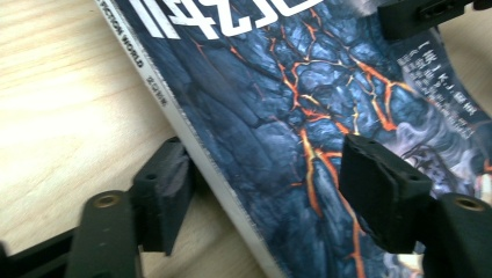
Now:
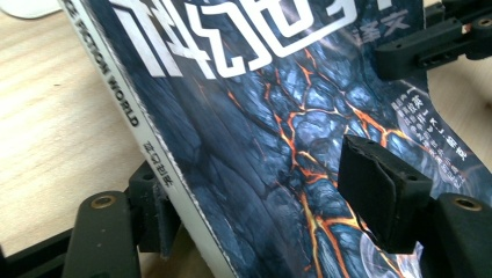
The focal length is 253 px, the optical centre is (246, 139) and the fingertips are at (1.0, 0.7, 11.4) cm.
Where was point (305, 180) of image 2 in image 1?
[306, 118]
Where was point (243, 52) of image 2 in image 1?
[250, 13]
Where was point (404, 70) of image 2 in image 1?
[409, 26]
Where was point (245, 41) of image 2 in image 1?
[253, 3]
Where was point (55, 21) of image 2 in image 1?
out of view
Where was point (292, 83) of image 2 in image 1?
[297, 38]
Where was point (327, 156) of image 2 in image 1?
[331, 100]
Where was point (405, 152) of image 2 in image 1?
[410, 102]
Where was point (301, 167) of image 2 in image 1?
[302, 107]
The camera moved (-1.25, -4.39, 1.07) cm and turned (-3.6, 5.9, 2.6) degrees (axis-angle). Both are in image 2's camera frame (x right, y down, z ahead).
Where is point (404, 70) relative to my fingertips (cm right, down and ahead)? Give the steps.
Same point in image 1: (409, 26)
Lens distortion: small
Without the rotation = (409, 26) rotated by (3.6, -5.9, -2.6) degrees = (373, 7)
Parallax in y = 7 - 70 = -63 px
Pixels from centre = 7 - 139 = -132 px
Depth = (focal length * move down - pixels from centre * move ahead) / parallax = (253 * (-4.39) - (-132) * 1.07) / (-63) = (-1110.67 - (-141.24)) / (-63) = -969.43 / (-63) = 15.4 cm
Right of the camera = (x - centre x) * depth / focal length = (404 - 246) * 15.4 / 253 = 9.6 cm
Down from the camera = (y - centre y) * depth / focal length = (70 - 139) * 15.4 / 253 = -4.2 cm
From the fingertips = (right, down, depth) - fingertips = (9.6, -4.2, 15.4) - (1.0, 0.7, 11.4) = (8.6, -4.9, 4.0) cm
Between the fingers? no
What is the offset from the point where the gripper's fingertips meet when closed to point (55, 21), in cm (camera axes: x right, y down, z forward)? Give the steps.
Same point in image 1: out of view, so can't triangulate
Depth by eye ~ 11.1 cm
Right of the camera = (x - centre x) * depth / focal length = (55 - 246) * 11.1 / 253 = -8.4 cm
Down from the camera = (y - centre y) * depth / focal length = (21 - 139) * 11.1 / 253 = -5.2 cm
From the fingertips = (right, down, depth) - fingertips = (-8.4, -5.2, 11.1) - (1.0, 0.7, 11.4) = (-9.4, -5.9, -0.3) cm
Between the fingers? no
